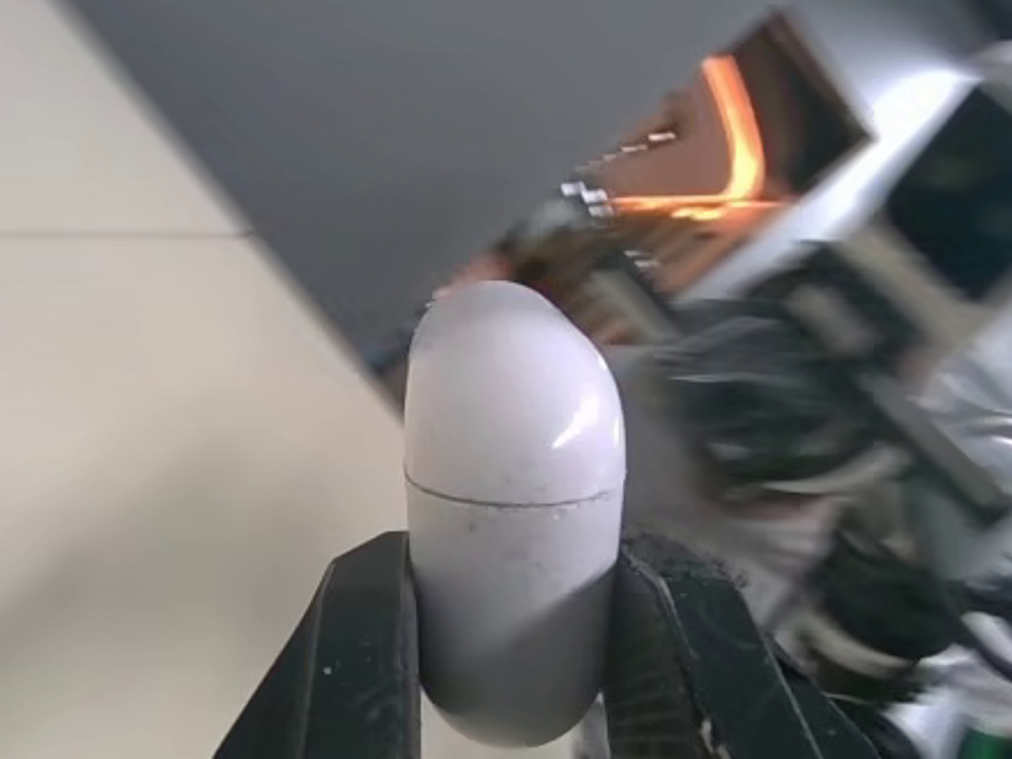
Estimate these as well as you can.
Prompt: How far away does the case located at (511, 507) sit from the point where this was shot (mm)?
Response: 78 mm.

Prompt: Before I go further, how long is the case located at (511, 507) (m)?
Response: 0.044 m.

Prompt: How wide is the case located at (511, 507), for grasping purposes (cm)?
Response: 2.0 cm.

